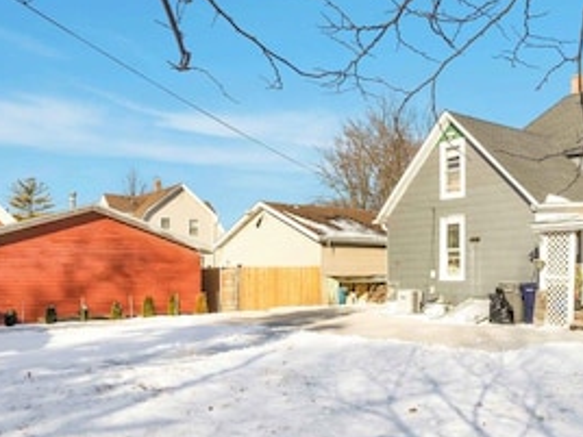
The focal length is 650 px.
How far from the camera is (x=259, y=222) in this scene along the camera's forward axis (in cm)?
2968

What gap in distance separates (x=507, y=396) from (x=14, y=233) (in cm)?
1765

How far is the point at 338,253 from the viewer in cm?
2657

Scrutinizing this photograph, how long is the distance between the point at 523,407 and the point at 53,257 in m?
18.0

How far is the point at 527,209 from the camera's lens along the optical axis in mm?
16866

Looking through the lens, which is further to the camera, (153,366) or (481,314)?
(481,314)

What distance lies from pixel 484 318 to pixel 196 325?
7.63m

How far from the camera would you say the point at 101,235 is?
72.7ft

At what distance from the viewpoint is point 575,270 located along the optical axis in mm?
15476

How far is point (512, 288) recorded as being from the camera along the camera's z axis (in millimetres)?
16957

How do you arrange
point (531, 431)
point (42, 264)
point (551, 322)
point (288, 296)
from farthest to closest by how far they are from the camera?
point (288, 296), point (42, 264), point (551, 322), point (531, 431)

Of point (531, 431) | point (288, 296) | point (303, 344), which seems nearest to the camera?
point (531, 431)

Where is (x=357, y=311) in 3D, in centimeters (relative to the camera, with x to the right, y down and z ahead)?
(225, 317, 2118)

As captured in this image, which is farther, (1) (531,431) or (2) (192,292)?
(2) (192,292)

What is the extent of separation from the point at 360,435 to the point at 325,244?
20.6 metres

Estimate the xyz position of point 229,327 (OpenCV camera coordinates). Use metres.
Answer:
(-1.50, 2.75, 15.99)

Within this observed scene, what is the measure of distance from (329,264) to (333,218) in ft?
11.4

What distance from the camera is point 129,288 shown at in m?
22.5

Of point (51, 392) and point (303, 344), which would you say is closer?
point (51, 392)

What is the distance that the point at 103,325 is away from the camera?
18202mm

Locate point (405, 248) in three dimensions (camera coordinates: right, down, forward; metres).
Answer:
(3.76, 1.05, 20.80)

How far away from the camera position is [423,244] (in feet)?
66.0

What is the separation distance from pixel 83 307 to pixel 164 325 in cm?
559
